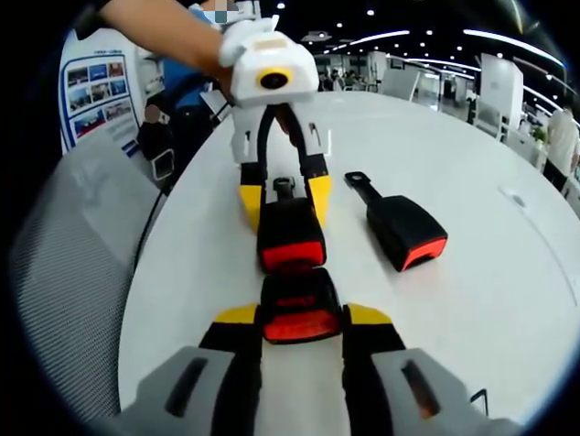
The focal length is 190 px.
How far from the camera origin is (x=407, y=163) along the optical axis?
27.0 centimetres

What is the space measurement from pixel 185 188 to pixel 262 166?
20.4 centimetres

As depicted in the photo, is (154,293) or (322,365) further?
(154,293)

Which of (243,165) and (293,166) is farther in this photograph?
(293,166)

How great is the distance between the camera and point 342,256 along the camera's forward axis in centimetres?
15.9

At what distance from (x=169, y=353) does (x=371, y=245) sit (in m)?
0.200

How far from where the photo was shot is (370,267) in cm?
14.5

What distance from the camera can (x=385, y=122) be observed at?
1.547 ft

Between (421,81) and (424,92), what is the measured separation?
0.392 metres

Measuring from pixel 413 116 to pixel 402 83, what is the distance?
871 millimetres

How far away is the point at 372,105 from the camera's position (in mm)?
711

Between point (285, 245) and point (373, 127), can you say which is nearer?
point (285, 245)

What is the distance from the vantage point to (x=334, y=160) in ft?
0.972

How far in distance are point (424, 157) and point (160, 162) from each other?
1893 millimetres

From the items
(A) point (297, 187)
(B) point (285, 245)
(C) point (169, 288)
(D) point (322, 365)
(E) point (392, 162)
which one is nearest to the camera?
(D) point (322, 365)

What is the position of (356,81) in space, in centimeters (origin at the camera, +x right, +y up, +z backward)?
(192.7, 408.0, -447.5)

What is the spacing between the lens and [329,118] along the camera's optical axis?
52.5cm

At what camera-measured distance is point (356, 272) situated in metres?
0.144

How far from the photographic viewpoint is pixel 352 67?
14.487 feet

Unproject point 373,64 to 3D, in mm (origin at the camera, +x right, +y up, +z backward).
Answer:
(2520, 4787, -4147)

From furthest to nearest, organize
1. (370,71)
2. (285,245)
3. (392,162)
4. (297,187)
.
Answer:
(370,71) > (392,162) > (297,187) > (285,245)

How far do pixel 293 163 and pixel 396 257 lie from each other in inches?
8.86

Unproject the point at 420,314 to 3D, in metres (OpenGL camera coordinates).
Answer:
(0.095, -0.071, -0.105)
